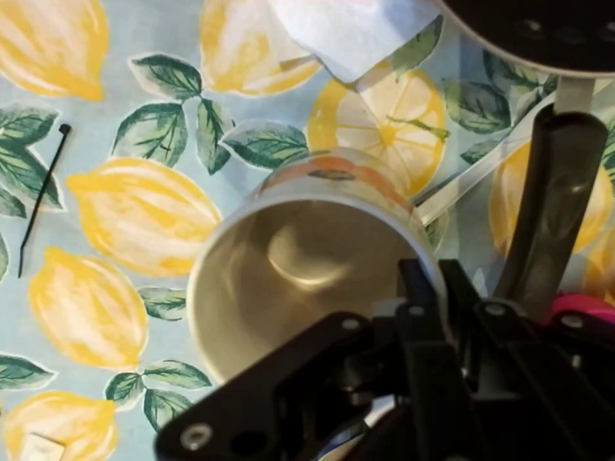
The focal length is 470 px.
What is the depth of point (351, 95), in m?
0.248
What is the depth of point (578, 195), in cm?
19.4
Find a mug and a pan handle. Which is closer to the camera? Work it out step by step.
Mug: at (296, 261), depth ≈ 23.5 cm
Pan handle: at (570, 133), depth ≈ 18.4 cm
Compare the depths: 18.4 < 23.5
Closer to the camera: pan handle
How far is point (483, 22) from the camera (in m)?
0.167
